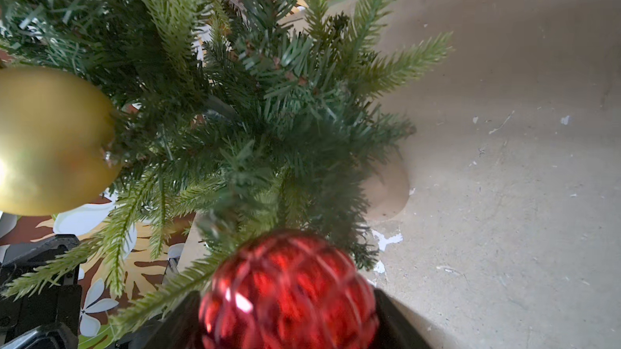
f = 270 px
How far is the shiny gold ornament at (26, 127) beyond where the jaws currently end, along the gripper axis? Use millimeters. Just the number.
25
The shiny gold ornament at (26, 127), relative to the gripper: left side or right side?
left
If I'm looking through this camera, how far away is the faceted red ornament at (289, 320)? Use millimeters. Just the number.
66
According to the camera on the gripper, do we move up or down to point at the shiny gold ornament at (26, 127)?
up
